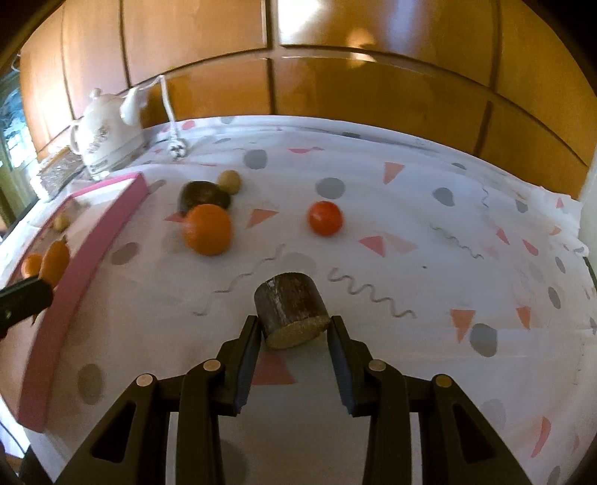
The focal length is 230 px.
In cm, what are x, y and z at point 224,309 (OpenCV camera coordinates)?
(-4.5, 3.2, 14.1)

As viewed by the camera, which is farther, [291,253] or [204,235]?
[291,253]

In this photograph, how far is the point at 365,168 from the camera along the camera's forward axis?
237mm

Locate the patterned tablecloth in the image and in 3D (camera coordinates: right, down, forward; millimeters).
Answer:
[447,261], at (135, 1, 169)

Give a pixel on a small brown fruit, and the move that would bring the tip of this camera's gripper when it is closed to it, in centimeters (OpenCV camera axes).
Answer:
[229,181], offset (-6.6, -11.7, 9.0)

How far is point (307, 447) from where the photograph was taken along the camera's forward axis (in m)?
0.087

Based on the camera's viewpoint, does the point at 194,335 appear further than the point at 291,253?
No

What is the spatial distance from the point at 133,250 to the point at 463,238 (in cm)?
32.1

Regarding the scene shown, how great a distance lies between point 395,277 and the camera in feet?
0.527

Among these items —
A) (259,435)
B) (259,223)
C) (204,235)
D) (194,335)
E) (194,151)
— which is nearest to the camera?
(259,435)

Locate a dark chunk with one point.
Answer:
[203, 194]

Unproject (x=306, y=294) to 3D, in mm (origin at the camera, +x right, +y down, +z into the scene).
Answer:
(6, 17, 110)

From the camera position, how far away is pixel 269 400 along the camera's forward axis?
0.346 ft

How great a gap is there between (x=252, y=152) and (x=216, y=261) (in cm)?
16.1

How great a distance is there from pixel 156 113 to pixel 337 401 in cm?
61.3

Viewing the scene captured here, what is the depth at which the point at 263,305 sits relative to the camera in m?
0.112

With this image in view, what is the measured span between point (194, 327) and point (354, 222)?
156mm

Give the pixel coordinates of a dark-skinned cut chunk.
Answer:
[291, 309]

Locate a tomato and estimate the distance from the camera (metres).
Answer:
(324, 217), 0.179 metres

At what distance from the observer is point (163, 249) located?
0.175 meters

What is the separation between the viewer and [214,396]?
6.5 centimetres

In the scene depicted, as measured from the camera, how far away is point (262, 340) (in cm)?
12.8
